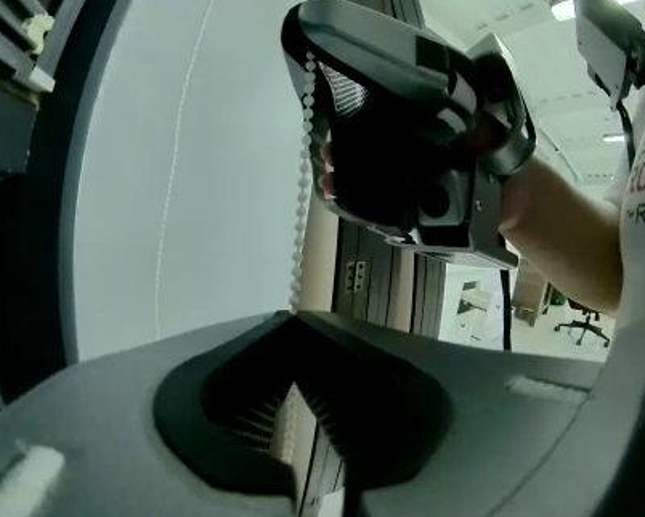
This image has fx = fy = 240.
Question: Is the camera more than 340 millimeters away from the spot at (427, 320)?
Answer: yes

Question: Is the spot at (474, 36) nearer to the point the photo was taken from than the spot at (133, 74)?
Answer: no

Question: What's the distance from my viewpoint to the spot at (478, 193), in mm?
Answer: 118 millimeters

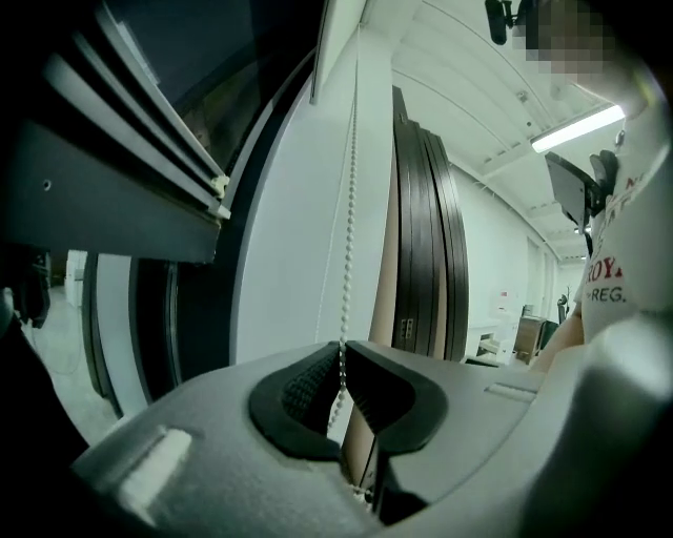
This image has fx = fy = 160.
Question: Is the camera more than 200 millimeters away from the spot at (288, 357)?
Answer: no

Question: Is the spot at (233, 281) nearer to the point the photo was taken from than the spot at (396, 163)?
Answer: yes

Question: What's the distance from my viewpoint to the spot at (388, 139), in mm?
Answer: 314 millimeters

